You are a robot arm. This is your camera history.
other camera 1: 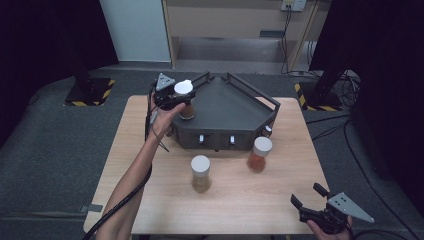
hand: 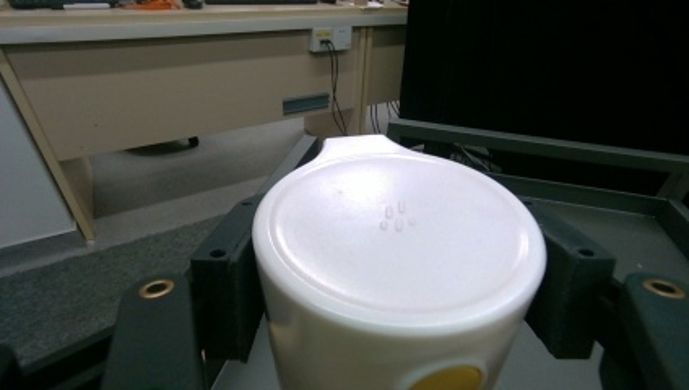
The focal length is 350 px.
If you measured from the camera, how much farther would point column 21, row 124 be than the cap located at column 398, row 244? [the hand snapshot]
0.973 metres

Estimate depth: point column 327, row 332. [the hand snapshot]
0.057 metres

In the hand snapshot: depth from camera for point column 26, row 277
1.147 metres

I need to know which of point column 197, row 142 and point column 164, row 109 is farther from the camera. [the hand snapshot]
point column 197, row 142

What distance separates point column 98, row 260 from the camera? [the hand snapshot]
1.226 metres

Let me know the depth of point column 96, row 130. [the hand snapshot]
1.153 metres

